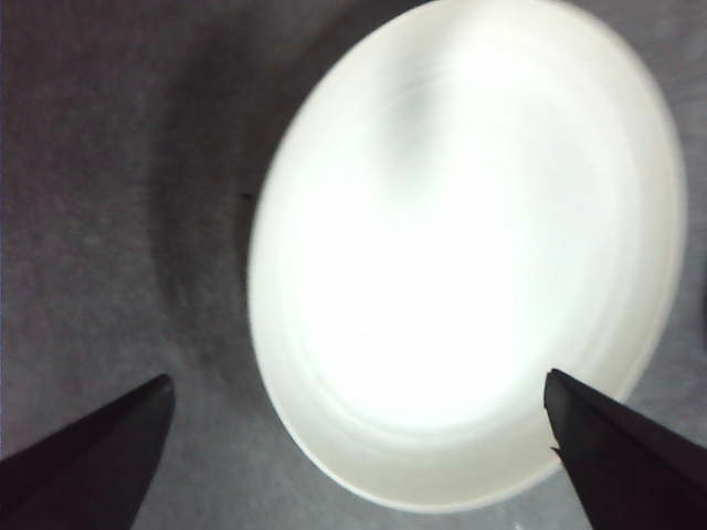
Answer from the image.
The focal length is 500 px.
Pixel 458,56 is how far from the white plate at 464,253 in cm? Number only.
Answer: 8.0
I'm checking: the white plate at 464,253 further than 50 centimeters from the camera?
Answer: Nope
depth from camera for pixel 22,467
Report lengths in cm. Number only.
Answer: 8.1
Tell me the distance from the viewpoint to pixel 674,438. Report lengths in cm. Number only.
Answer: 8.7
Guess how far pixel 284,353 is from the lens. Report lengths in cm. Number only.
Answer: 18.1
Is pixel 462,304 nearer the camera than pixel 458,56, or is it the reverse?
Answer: pixel 458,56
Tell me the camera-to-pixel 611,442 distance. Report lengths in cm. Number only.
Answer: 9.3
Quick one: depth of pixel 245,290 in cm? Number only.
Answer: 18.6
